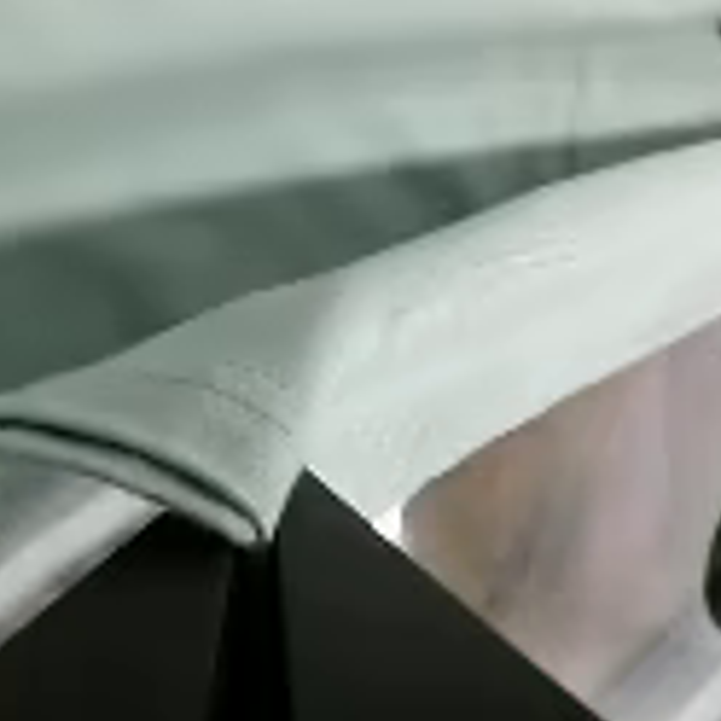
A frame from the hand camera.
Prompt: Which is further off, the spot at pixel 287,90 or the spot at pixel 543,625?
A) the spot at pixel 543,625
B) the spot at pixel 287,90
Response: A

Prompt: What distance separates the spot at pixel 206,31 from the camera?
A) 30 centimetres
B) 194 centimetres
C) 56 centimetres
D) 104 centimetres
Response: A

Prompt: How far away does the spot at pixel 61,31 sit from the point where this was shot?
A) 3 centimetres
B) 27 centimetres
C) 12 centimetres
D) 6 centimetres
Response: B

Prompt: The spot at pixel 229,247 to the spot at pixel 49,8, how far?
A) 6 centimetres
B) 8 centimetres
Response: B

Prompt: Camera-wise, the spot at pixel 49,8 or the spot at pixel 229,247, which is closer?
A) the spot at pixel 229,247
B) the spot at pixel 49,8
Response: B

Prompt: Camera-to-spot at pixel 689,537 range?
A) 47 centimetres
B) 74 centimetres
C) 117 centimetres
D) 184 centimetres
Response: B

